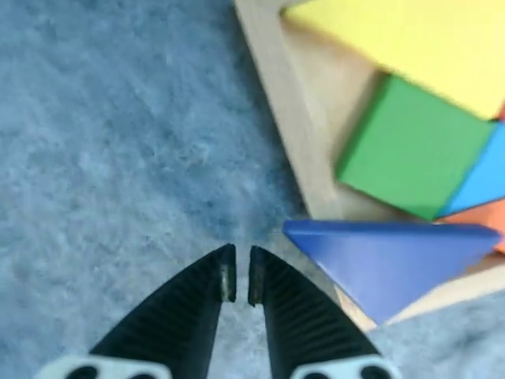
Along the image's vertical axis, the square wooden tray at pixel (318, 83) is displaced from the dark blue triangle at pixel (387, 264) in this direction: up.
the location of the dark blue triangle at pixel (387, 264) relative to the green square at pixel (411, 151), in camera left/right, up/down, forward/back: 7 millimetres to the left, 34 millimetres down and 2 millimetres forward
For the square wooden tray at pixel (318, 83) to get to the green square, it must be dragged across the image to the right.
